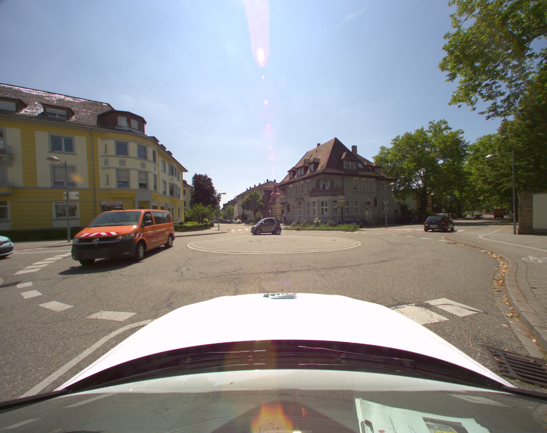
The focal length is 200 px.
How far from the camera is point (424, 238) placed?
13.0m

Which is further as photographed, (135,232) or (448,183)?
(448,183)

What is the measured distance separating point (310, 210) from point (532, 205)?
80.2 ft

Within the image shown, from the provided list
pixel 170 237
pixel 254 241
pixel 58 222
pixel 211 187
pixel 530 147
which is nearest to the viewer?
pixel 170 237

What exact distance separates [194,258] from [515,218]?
20575mm

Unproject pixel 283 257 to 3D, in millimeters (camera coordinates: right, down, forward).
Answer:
(220, 1469, 7216)

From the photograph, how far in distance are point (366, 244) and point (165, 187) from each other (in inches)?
1218

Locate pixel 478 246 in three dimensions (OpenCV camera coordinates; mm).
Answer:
(9029, 1379, 9165)

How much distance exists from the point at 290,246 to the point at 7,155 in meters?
27.4

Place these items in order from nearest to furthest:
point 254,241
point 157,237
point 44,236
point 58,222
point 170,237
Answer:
point 157,237, point 170,237, point 254,241, point 44,236, point 58,222

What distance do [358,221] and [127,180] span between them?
28594 millimetres

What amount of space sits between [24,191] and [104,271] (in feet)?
74.9

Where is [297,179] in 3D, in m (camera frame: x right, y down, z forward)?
(3.68, -6.41, 36.91)

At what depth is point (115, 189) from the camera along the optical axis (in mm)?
22074

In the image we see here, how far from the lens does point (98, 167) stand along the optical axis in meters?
21.9

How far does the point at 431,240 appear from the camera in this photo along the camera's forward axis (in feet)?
39.4

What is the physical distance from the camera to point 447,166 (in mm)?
37428

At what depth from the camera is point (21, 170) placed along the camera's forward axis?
19169mm

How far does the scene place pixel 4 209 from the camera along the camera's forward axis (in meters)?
19.1

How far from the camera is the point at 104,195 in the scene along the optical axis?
22083 millimetres

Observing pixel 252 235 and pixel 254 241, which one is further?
pixel 252 235

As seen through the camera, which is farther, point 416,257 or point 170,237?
point 170,237

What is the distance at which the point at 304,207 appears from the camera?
36.3 metres
